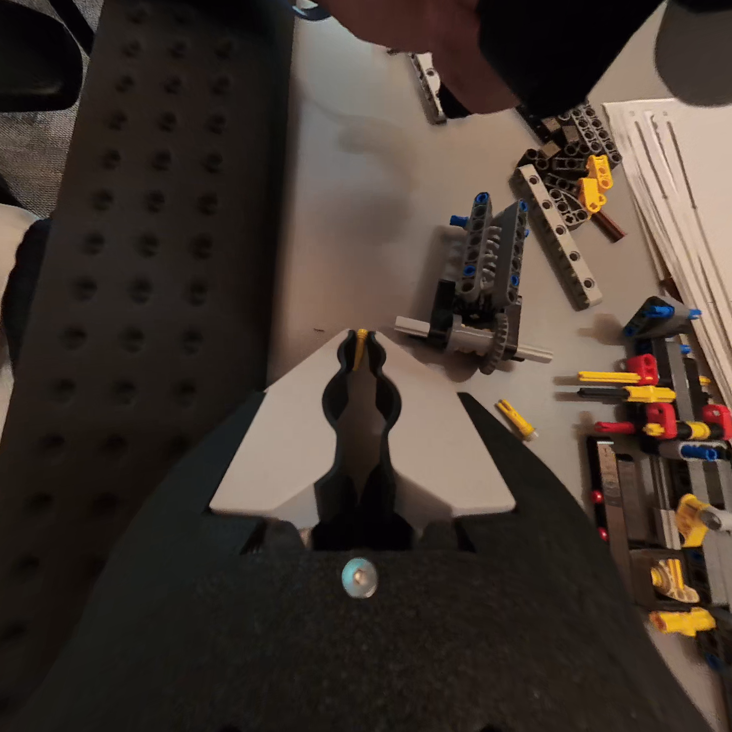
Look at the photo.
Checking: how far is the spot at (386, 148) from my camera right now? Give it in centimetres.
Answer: 17.6
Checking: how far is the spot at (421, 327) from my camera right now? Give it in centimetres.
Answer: 14.2
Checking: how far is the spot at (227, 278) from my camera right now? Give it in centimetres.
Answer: 13.5
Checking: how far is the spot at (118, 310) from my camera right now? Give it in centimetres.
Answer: 12.9
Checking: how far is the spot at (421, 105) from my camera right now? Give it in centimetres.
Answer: 18.3
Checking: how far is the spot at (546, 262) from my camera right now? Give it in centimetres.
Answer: 16.9
